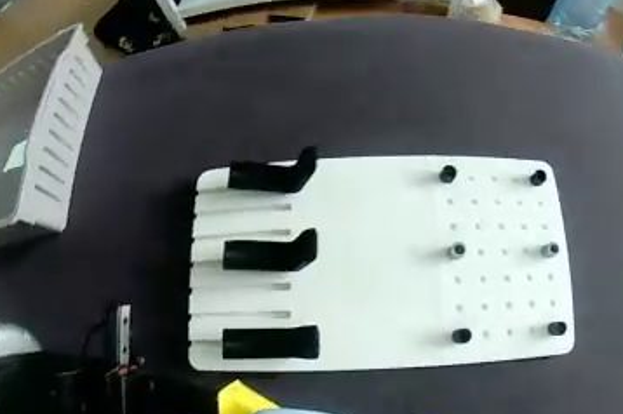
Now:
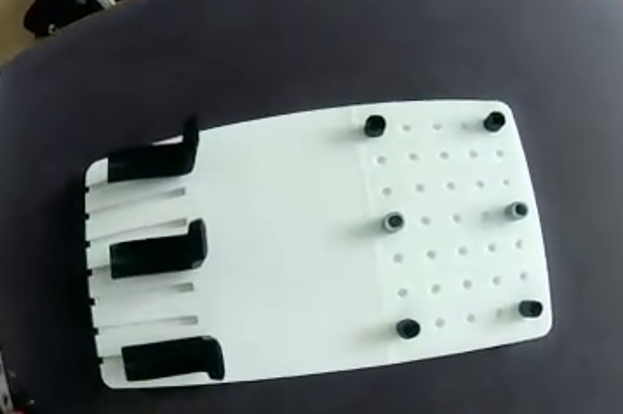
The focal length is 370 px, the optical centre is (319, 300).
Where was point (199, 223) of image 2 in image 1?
[311, 232]
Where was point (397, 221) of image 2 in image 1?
[461, 250]
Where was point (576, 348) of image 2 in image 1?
[594, 368]
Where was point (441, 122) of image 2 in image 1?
[497, 175]
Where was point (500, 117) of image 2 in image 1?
[543, 174]
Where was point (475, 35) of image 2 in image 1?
[527, 103]
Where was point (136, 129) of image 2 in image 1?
[240, 147]
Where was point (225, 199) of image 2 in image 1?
[326, 217]
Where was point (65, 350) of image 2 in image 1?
[151, 332]
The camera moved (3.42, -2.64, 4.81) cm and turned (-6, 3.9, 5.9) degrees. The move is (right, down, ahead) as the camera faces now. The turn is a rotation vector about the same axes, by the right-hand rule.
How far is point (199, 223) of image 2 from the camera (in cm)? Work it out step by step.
Same point in image 1: (311, 232)
Lens distortion: too large to triangulate
Depth ≈ 17.2 cm
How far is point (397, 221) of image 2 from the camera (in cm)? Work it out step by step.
Same point in image 1: (461, 250)
Lens distortion: too large to triangulate
Depth ≈ 19.7 cm
